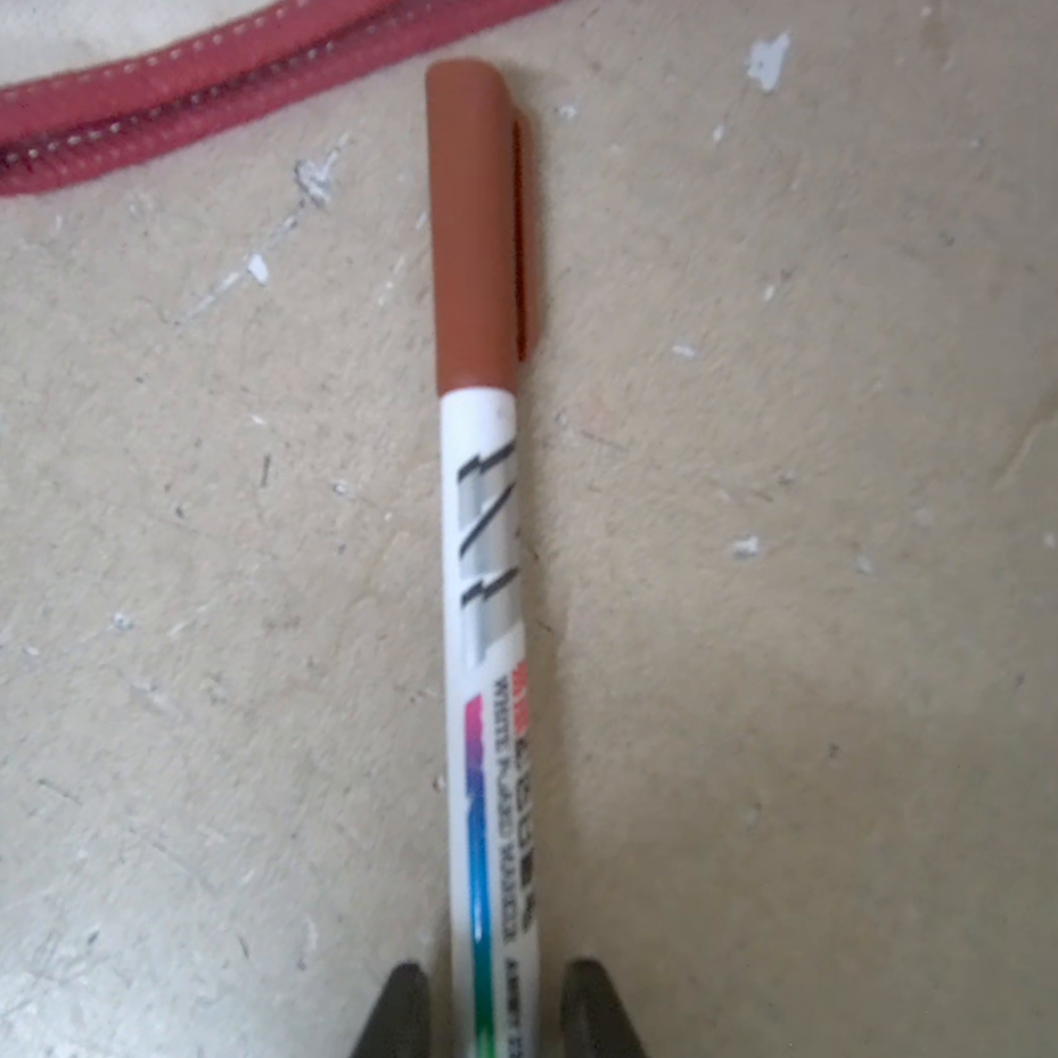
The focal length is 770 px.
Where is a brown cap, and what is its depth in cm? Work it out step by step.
Pixel: (480, 133)
Endpoints: (477, 61), (488, 385)
Span in pixels = √((488 − 477)² + (385 − 61)²) = 324 px
Physical span ≈ 4.0 cm
Depth = focal length × physical span ÷ span in pixels = 770 × 4.0 ÷ 324 = 9.5 cm
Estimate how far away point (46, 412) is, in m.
0.110
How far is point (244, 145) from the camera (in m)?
0.112
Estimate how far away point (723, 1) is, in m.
0.111
